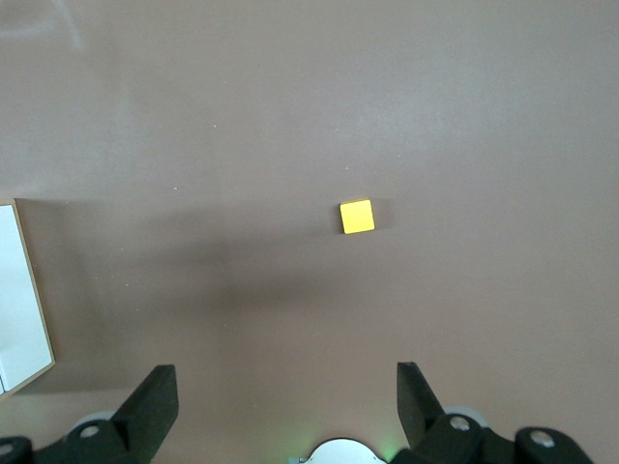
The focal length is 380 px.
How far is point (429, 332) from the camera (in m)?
0.69
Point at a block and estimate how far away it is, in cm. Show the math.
Location: (358, 217)
Endpoints: (354, 200), (359, 231)
Apparent size = √((359 - 354)² + (231 - 200)²) = 31 px
Physical size ≈ 5.3 cm
Depth = focal length × physical size / apparent size = 380 × 5.3 / 31 = 65.0 cm
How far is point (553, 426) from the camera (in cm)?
69.4
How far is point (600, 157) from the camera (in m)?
0.61
